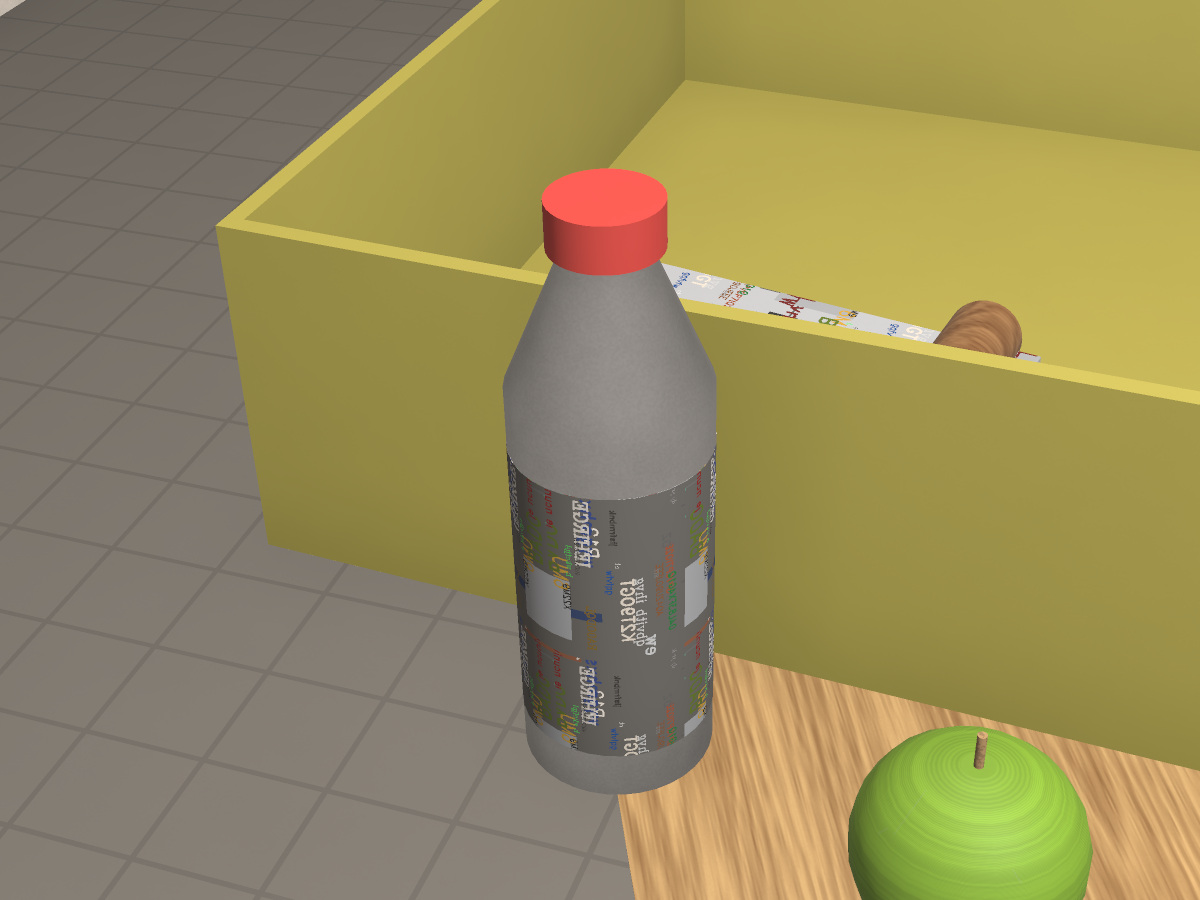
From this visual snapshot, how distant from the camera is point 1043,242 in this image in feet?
2.49

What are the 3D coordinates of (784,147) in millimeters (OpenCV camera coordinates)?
(85, -139, 838)

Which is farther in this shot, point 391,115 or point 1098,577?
point 391,115

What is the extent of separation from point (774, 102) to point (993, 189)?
13.0 cm

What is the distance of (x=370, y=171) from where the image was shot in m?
0.61

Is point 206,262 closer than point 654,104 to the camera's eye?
Yes

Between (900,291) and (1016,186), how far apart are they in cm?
10.8

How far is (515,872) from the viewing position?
49.0 cm

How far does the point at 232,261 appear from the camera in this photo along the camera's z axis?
1.792ft

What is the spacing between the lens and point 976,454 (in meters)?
0.48

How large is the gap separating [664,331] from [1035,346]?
292mm

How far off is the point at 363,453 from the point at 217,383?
0.14 metres

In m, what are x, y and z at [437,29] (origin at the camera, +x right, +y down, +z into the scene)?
(-0.087, -0.224, 0.972)

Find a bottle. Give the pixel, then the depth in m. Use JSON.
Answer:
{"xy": [612, 496], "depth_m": 0.452}

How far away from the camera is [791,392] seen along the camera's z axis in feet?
1.62

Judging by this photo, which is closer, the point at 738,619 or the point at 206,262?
the point at 738,619

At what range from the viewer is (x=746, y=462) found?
1.687 feet

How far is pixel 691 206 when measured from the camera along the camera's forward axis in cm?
79.3
